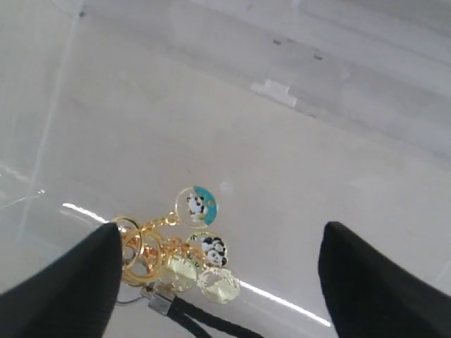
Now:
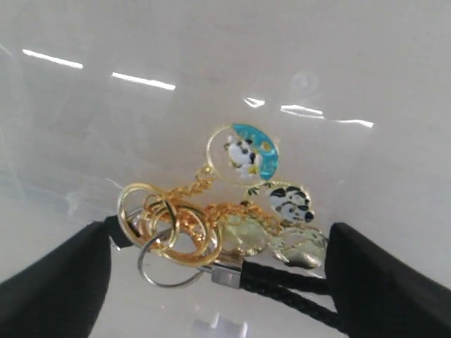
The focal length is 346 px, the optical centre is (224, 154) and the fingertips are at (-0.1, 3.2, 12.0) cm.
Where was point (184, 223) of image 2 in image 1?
[145, 251]
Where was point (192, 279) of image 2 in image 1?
[134, 301]
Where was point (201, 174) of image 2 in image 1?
[168, 216]
